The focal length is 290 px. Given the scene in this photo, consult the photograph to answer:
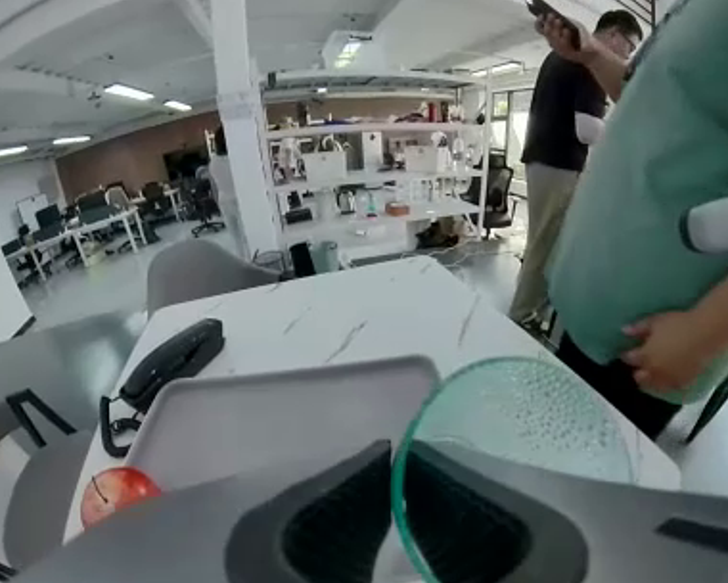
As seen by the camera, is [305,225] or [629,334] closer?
[629,334]

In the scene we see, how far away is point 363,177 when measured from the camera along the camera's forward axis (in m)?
2.312

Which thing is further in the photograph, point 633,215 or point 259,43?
point 259,43

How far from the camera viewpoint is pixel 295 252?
2.251 m

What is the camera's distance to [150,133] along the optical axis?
478.7 centimetres

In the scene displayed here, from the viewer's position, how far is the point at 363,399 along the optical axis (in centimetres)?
34.5

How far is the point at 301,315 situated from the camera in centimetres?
55.8

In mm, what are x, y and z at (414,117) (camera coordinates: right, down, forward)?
(411, -1491, 2236)

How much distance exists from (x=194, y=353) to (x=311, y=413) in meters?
0.228

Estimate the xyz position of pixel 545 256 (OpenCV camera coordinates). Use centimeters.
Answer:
(94.2, -19.2, 133.4)

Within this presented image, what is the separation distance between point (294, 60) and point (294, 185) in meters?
3.245

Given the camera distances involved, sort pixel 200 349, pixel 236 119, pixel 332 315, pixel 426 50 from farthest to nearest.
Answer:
1. pixel 426 50
2. pixel 236 119
3. pixel 332 315
4. pixel 200 349

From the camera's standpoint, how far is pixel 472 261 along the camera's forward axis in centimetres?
262.0

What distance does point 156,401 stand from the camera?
336mm

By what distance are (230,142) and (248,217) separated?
22.11 inches

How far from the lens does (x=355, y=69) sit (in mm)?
1918

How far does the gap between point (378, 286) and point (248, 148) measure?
1.845m

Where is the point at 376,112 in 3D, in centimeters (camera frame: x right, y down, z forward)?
(20.2, -366.1, 536.3)

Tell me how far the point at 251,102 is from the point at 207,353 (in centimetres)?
201.7

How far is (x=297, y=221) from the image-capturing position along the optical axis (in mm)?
2820

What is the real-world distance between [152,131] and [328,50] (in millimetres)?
5001

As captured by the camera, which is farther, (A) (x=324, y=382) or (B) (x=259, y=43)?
(B) (x=259, y=43)

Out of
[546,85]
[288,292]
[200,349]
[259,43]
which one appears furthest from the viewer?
[259,43]
